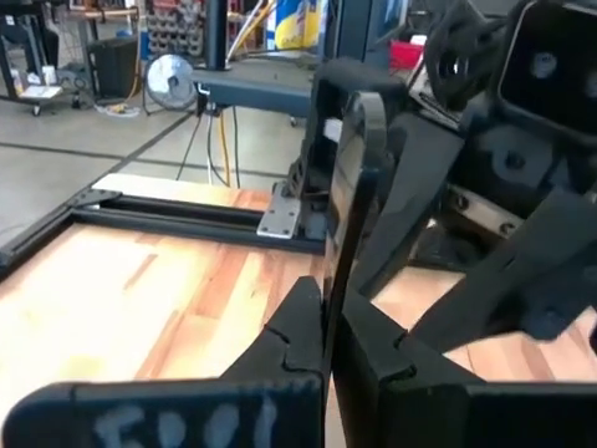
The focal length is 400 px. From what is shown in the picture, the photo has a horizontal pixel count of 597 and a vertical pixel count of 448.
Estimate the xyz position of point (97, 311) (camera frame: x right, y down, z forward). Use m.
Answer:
(-0.223, 0.097, 0.440)

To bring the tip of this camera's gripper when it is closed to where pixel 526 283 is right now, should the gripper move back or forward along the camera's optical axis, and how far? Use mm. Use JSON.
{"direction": "forward", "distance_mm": 23}

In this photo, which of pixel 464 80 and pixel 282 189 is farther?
pixel 282 189

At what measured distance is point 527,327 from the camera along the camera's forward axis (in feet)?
0.497

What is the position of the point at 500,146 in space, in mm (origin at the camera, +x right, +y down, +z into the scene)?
(80, -31, 161)

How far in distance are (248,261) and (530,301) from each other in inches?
16.78

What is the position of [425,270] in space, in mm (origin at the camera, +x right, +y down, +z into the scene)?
(175, 64, 555)

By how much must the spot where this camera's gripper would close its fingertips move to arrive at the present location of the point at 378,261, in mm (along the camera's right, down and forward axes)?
(17, -8, 19)

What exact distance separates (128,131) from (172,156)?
711 millimetres

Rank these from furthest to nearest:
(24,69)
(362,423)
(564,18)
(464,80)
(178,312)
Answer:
(24,69) → (178,312) → (464,80) → (564,18) → (362,423)

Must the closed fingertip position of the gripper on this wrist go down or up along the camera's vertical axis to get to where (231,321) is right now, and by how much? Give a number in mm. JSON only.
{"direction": "down", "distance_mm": 88}

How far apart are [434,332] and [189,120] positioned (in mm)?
3988

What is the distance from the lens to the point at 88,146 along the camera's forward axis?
3117 mm

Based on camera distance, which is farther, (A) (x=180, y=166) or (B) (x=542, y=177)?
(A) (x=180, y=166)

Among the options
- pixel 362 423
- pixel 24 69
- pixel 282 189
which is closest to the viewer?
pixel 362 423

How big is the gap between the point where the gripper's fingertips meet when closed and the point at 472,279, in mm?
48

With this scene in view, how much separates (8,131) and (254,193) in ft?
11.587

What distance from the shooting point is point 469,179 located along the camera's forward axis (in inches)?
6.64

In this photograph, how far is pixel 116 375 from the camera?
37.1 centimetres

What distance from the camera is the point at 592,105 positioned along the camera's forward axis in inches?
5.41

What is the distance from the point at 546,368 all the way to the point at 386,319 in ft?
1.427

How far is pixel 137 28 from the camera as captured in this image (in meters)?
4.219

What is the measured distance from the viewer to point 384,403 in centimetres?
6.0

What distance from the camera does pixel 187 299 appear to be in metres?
0.469

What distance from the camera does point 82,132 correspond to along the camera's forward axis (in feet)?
11.076

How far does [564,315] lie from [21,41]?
478.5 centimetres

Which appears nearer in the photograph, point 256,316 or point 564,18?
point 564,18
